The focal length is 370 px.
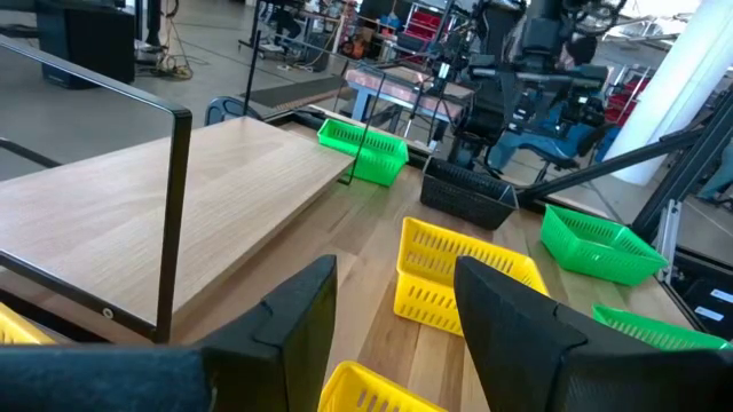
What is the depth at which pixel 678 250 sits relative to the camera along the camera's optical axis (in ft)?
2.327

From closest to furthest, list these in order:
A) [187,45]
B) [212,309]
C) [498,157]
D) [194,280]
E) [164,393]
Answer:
[164,393] → [194,280] → [212,309] → [498,157] → [187,45]

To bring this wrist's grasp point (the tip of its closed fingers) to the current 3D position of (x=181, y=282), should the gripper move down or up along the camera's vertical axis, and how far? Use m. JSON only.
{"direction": "down", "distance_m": 0.032}

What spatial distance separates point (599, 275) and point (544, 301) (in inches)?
22.70

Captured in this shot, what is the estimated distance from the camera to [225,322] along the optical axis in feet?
0.976

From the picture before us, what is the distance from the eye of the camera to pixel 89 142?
2.109 meters

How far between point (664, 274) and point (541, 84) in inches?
15.70

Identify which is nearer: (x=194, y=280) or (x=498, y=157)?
(x=194, y=280)

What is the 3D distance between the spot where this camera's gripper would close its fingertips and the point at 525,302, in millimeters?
41

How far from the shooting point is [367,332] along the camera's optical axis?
0.331 metres

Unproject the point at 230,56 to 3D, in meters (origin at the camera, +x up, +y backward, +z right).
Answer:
(1.873, -4.503, -1.694)

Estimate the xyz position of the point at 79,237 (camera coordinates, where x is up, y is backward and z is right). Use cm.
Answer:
(-2.1, -27.3, -21.6)

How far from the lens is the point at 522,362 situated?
0.233ft

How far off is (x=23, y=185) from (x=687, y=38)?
12.573 ft

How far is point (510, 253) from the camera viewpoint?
0.420m

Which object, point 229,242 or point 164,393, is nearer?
point 164,393

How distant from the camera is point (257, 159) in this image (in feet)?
1.555

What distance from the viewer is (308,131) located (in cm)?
79.3

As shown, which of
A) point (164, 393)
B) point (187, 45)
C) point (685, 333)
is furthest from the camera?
point (187, 45)

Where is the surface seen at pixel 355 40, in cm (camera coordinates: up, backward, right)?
(163.3, -356.2, -13.4)

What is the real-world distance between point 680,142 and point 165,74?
12.933ft

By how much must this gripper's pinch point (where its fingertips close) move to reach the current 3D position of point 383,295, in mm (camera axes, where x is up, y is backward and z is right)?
(-69, -272, 4)

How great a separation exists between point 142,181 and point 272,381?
14.69 inches

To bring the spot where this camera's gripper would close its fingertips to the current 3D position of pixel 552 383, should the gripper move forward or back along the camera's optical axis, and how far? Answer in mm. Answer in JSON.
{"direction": "back", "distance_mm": 47}

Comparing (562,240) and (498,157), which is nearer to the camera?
(562,240)

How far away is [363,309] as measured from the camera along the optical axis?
0.356 meters

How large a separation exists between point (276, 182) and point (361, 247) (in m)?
0.127
